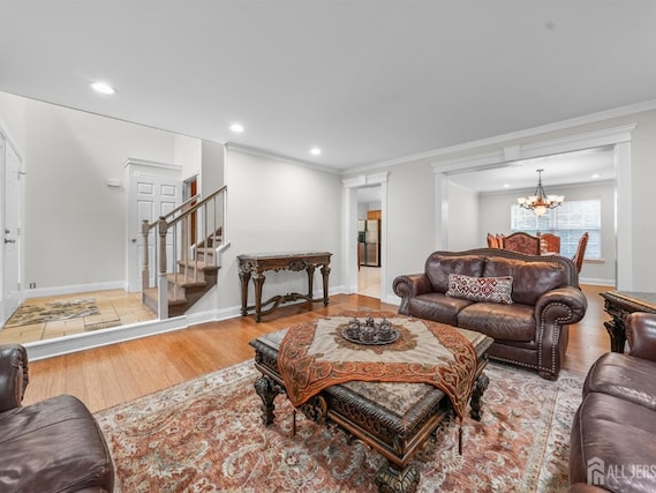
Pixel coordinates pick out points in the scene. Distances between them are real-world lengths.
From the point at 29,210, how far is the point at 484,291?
6638 millimetres

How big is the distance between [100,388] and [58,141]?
4855 mm

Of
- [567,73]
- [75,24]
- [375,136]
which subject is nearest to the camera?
[75,24]

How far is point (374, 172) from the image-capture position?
16.5 ft

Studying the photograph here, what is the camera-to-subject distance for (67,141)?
507 cm

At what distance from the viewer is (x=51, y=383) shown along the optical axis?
2.28 meters

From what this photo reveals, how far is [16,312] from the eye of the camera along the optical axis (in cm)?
392

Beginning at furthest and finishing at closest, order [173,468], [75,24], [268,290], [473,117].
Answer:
[268,290]
[473,117]
[75,24]
[173,468]

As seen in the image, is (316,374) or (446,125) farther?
(446,125)

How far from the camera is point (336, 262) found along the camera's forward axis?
5529mm

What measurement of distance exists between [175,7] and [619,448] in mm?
2753

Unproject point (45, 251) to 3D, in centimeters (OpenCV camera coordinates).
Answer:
(-457, 8, 489)

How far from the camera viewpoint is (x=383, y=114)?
3021 millimetres

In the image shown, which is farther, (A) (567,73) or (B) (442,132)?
(B) (442,132)

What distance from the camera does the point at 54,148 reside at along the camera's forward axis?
497 centimetres

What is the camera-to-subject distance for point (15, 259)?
13.1ft

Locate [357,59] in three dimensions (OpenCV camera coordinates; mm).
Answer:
(225, -1359, 2088)

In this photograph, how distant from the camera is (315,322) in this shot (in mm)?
1944

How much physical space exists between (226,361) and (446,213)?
138 inches

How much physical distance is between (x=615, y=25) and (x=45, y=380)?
4633 mm

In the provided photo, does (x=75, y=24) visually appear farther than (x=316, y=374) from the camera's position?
Yes

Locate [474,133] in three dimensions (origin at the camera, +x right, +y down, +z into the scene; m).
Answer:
(1.81, -1.39, 3.46)

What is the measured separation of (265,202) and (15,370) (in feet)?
11.1
